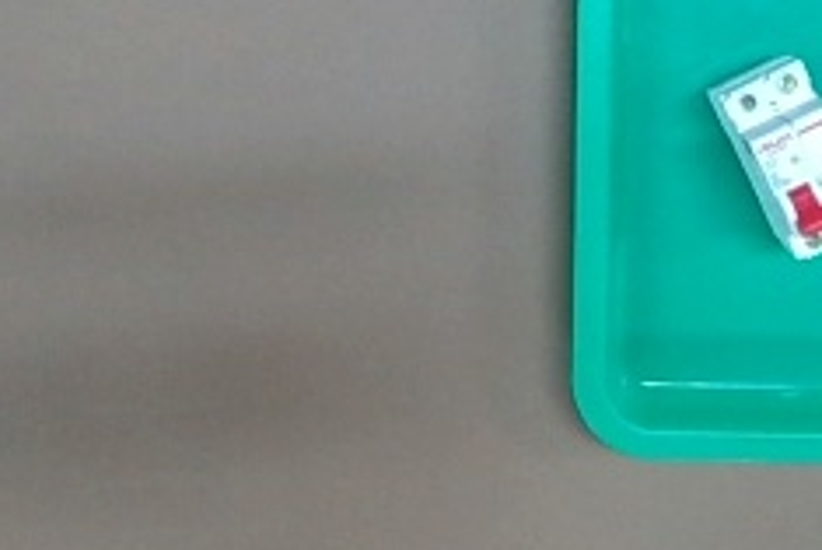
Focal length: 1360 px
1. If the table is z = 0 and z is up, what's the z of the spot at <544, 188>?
0 mm
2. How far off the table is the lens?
598 mm
